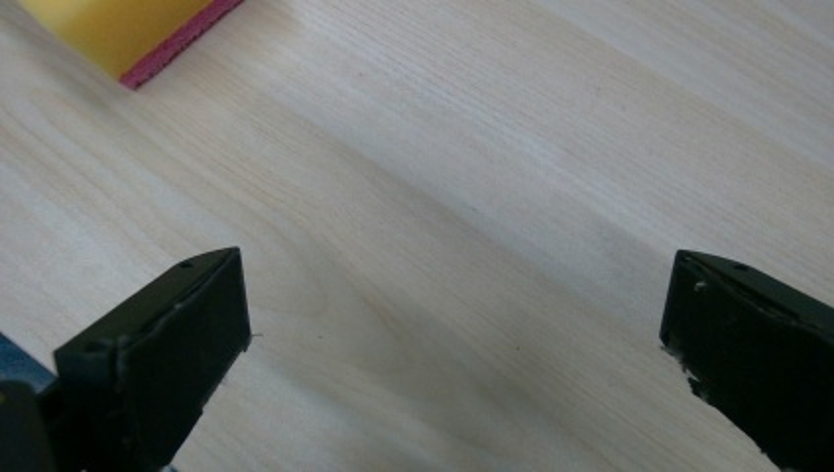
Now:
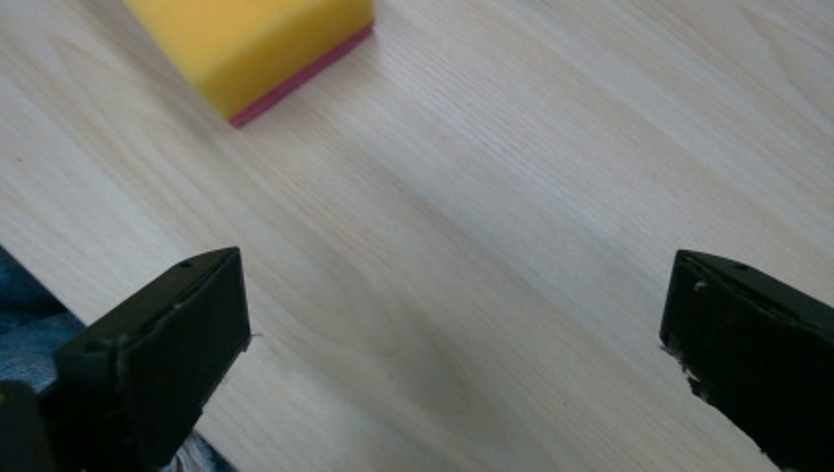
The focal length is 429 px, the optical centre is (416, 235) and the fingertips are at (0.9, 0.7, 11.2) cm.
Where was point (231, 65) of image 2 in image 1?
[97, 10]
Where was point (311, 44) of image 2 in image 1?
out of view
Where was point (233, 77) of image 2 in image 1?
[105, 25]
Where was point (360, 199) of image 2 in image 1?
[278, 153]
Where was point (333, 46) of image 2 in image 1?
out of view
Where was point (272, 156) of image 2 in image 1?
[175, 115]
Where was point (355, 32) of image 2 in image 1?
out of view
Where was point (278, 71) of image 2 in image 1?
[164, 19]
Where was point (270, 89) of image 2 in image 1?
[161, 41]
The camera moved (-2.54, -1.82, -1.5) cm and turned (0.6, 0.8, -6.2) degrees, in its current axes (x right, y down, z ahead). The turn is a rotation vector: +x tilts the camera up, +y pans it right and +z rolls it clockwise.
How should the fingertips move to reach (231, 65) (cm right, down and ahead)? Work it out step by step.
In image 1: (97, 10)
Lens distortion: small
Without the rotation = (97, 10) rotated by (-0.6, -0.8, 6.2) degrees = (116, -20)
Disparity in x = 116 − 231 = -115 px
Pixels from centre = 116 − 416 = -300 px
Depth = (focal length × move right − pixels from centre × move ahead) / disparity = (429 × (-2.54) − (-300) × (-1.5)) / (-115) = (-1089.66 − 450) / (-115) = -1539.66 / (-115) = 13.4 cm
Right of the camera = (x − centre x) × depth / focal length = (231 − 416) × 13.4 / 429 = -5.8 cm
Down from the camera = (y − centre y) × depth / focal length = (65 − 235) × 13.4 / 429 = -5.3 cm
From the fingertips = (right, down, depth) − fingertips = (-5.8, -5.3, 13.4) − (0.9, 0.7, 11.2) = (-6.7, -6.0, 2.2) cm
Would the fingertips close on that exact spot? no
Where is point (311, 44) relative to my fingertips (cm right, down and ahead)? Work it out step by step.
In image 1: out of view, so can't triangulate
Depth ≈ 14.9 cm
Right of the camera = (x − centre x) × depth / focal length = (311 − 416) × 14.9 / 429 = -3.6 cm
Down from the camera = (y − centre y) × depth / focal length = (44 − 235) × 14.9 / 429 = -6.6 cm
From the fingertips = (right, down, depth) − fingertips = (-3.6, -6.6, 14.9) − (0.9, 0.7, 11.2) = (-4.5, -7.3, 3.7) cm
Would the fingertips close on that exact spot? no
